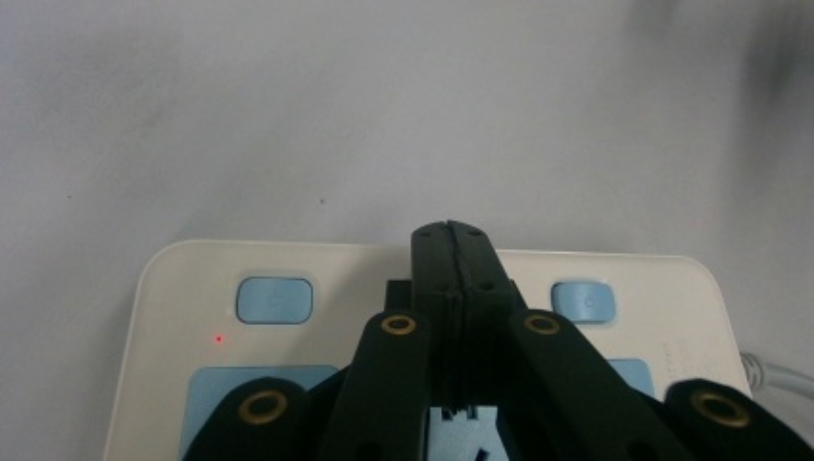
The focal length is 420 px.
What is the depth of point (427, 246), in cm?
9.2
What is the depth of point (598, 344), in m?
0.116
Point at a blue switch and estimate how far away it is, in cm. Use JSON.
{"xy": [584, 302], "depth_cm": 11.9}
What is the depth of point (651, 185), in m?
0.178
